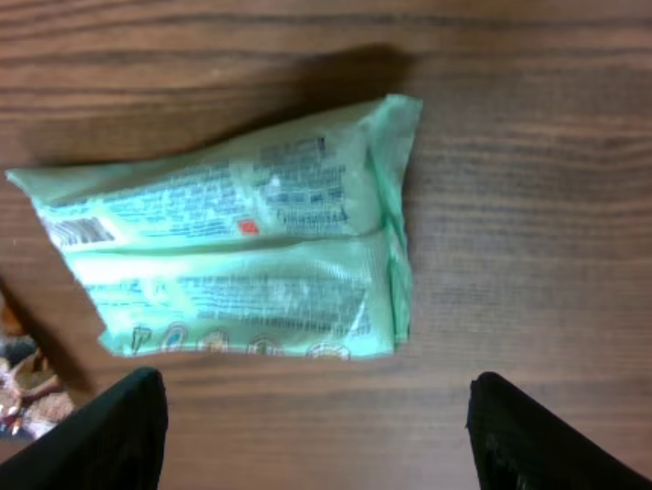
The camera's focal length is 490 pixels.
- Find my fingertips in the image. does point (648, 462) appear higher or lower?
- Lower.
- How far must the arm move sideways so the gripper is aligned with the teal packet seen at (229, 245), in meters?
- Left by 0.026 meters.
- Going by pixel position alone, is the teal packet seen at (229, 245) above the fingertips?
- Yes.
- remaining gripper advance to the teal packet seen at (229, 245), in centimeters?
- ~5.2 centimeters.
